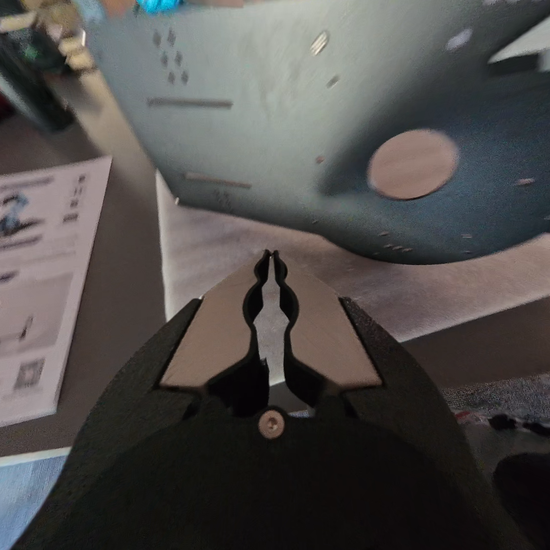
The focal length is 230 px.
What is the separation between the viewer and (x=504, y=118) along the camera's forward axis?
0.093 m

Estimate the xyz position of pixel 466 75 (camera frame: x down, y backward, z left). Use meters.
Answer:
(-0.076, -0.088, -0.073)

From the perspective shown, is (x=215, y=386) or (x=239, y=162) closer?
(x=215, y=386)

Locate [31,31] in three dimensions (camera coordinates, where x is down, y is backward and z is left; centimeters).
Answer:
(-42.2, -40.0, 42.3)

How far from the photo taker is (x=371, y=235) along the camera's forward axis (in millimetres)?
172

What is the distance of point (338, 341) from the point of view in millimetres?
76

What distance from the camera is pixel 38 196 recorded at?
0.276m

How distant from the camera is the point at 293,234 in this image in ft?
0.689

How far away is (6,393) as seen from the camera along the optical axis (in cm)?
17.4

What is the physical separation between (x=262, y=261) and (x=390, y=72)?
0.097 metres

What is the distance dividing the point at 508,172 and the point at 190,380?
0.524 feet

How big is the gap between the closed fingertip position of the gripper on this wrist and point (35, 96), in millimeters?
417

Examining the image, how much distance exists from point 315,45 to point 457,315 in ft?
0.599

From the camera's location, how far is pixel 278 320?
0.576 ft

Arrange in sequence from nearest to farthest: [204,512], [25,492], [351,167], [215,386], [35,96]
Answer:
1. [204,512]
2. [215,386]
3. [351,167]
4. [35,96]
5. [25,492]

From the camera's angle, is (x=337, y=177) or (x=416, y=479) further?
(x=337, y=177)

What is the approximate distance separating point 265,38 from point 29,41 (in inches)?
24.22

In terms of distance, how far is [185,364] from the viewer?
68mm

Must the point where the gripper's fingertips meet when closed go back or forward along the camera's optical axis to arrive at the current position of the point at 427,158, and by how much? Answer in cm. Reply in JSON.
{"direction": "forward", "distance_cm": 9.7}

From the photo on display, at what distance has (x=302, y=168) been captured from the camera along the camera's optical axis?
0.147 meters

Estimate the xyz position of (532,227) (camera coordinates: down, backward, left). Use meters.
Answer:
(-0.026, -0.123, -0.138)

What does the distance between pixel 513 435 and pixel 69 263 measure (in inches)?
24.52

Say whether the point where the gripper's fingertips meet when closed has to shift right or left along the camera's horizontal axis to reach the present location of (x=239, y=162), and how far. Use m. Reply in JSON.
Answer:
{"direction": "left", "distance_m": 0.025}

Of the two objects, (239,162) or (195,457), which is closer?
(195,457)

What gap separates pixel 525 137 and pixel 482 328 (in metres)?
0.122

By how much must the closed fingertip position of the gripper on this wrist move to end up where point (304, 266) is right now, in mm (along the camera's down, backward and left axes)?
(7, -42, -25)

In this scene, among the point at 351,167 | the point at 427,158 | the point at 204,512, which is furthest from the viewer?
the point at 427,158
